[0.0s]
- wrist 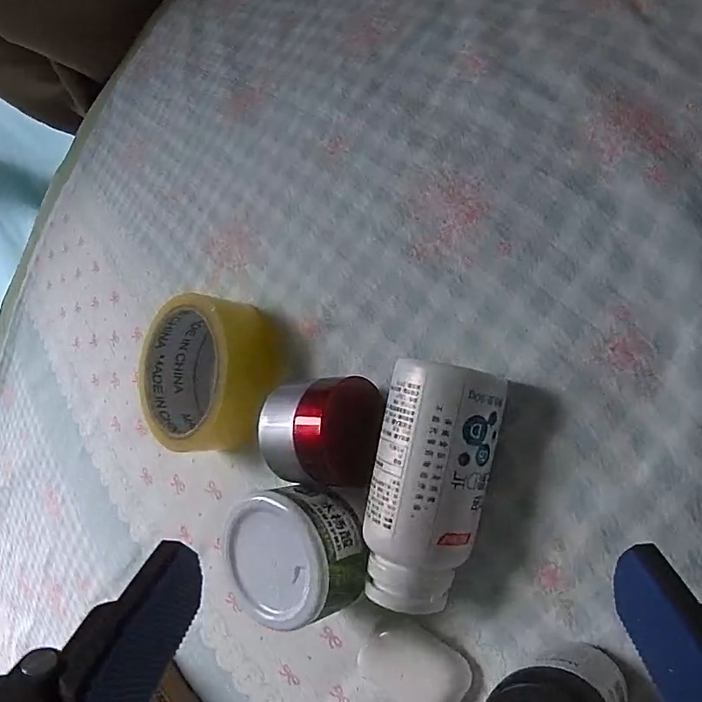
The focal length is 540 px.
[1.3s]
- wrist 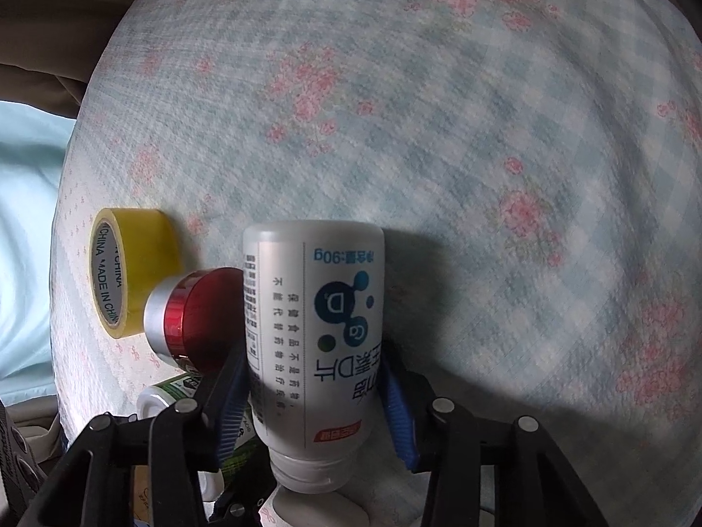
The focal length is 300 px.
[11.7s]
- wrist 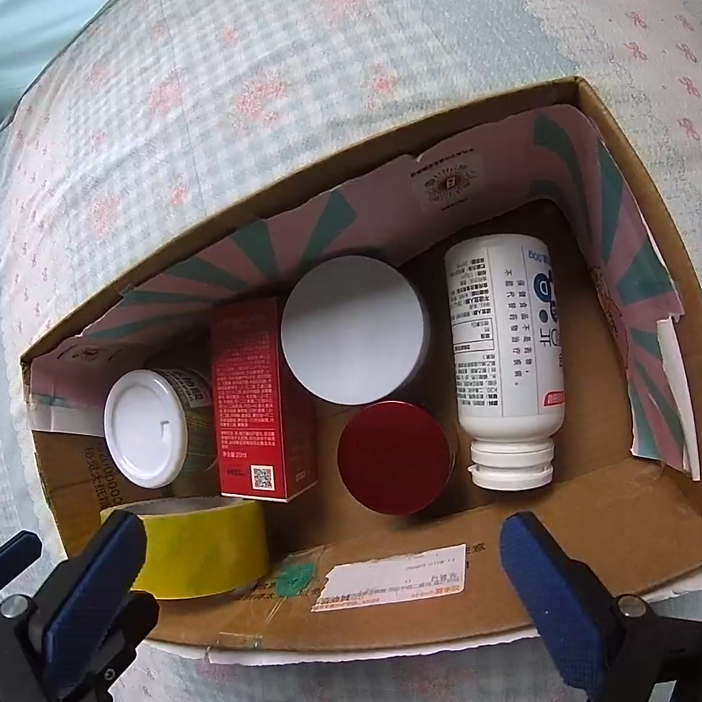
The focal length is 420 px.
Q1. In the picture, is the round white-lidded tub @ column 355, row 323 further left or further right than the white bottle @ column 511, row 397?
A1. Left

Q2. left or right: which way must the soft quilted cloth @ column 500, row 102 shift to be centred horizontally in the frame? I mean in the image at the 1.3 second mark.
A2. Left

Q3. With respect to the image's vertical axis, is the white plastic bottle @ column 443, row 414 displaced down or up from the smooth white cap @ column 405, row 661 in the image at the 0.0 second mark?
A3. Up

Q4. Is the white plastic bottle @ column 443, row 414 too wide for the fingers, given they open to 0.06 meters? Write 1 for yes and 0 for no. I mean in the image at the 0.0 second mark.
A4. 0

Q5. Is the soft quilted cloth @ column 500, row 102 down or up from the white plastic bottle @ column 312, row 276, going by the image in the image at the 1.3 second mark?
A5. Up

